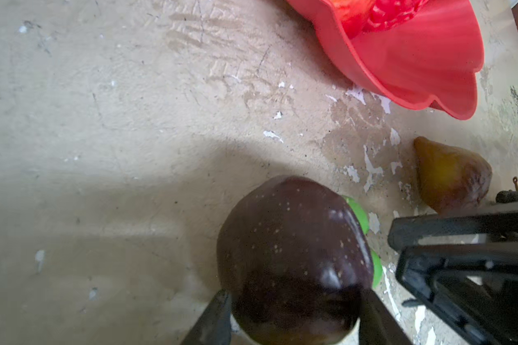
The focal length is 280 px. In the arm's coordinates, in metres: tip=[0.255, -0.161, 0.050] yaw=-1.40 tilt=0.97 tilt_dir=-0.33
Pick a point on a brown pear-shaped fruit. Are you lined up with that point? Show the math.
Brown pear-shaped fruit: pixel (456, 173)
Where the gripper would land, going straight down: (292, 310)
Gap right in the image ≈ 0.147 m
Gap up in the image ≈ 0.069 m
Image right, in the arm's axes = (cos(yaw), sin(yaw)) = (cos(-1.40), sin(-1.40)) = (0.170, -0.985)
Image up, in the arm's axes = (-sin(yaw), cos(yaw)) = (0.985, 0.170)
Move = gap right · image right + gap up · image up = 0.147 · (0.170, -0.985) + 0.069 · (0.985, 0.170) = (0.093, -0.133) m
New position = tip + move = (0.255, -0.161) + (0.093, -0.133) = (0.348, -0.294) m
Distance to move = √(0.093² + (-0.133)²) = 0.162 m
Lined up (within 0.02 m)? 0.162 ≥ 0.02, so no
